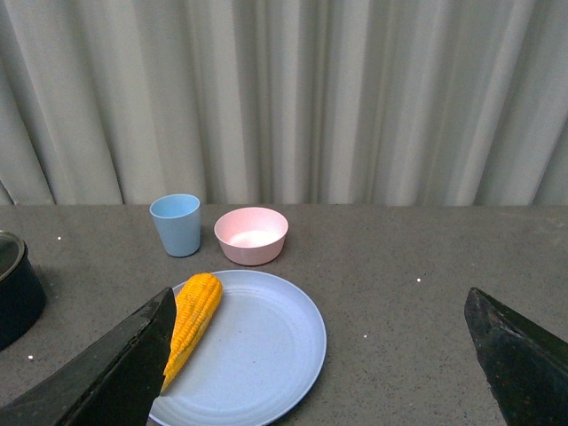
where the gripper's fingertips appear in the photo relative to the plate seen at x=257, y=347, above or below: Above.
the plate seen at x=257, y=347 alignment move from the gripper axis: Left by 0.040 m; down by 0.270 m.
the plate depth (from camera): 0.414 m.
